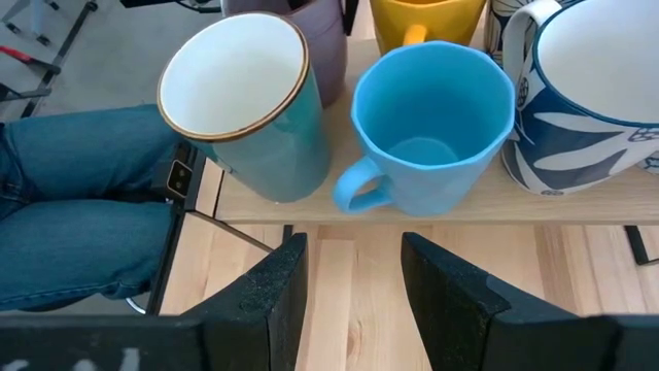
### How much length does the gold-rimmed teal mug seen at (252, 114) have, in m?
0.128 meters

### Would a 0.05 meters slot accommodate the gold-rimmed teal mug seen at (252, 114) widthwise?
Nope

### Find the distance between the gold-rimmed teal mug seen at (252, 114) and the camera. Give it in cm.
19.1 centimeters

